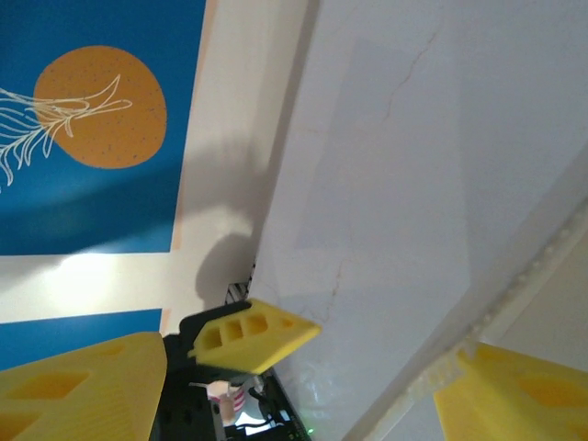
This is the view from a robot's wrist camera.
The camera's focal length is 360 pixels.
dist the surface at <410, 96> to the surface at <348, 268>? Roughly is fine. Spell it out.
eight inches
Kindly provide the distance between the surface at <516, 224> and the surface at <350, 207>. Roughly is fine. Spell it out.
seven inches
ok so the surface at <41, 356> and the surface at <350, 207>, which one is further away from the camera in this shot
the surface at <41, 356>
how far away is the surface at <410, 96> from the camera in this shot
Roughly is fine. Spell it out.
thirteen inches
